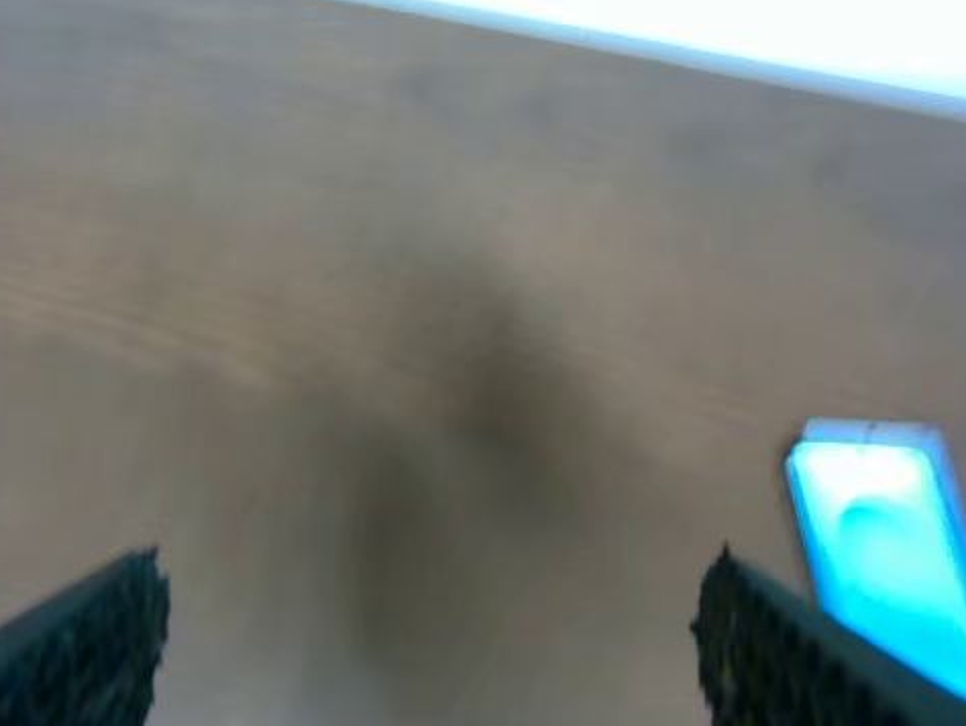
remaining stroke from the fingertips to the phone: 6.0 inches
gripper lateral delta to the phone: 8.1 inches right
